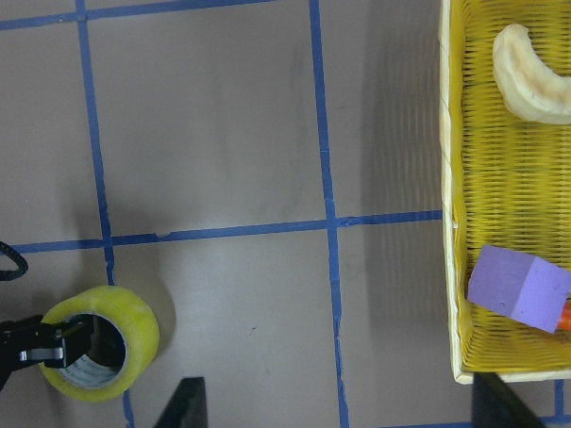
Q1. fingertips to the tape seen at (89,381) under 80 centimeters? (Y/N)
A1. Y.

